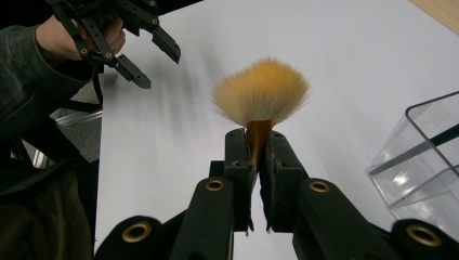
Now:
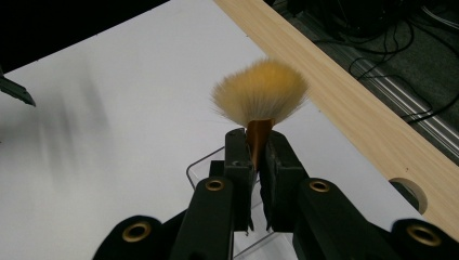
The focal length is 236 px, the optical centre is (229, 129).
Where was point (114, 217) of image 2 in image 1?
hidden
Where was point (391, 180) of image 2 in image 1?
out of view
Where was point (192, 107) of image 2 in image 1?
[335, 70]
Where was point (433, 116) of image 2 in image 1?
out of view
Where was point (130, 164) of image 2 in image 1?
hidden
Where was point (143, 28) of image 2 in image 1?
out of view
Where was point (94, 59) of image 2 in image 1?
[218, 15]
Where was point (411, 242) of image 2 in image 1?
on the gripper
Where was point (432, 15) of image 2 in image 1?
out of view
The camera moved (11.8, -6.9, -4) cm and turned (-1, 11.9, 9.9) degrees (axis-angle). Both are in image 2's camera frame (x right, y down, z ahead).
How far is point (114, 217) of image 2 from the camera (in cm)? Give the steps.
In image 1: hidden, so can't triangulate
Estimated depth ~ 30.7 cm
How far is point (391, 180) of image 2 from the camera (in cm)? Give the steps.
In image 1: out of view, so can't triangulate
Estimated depth ~ 30.9 cm
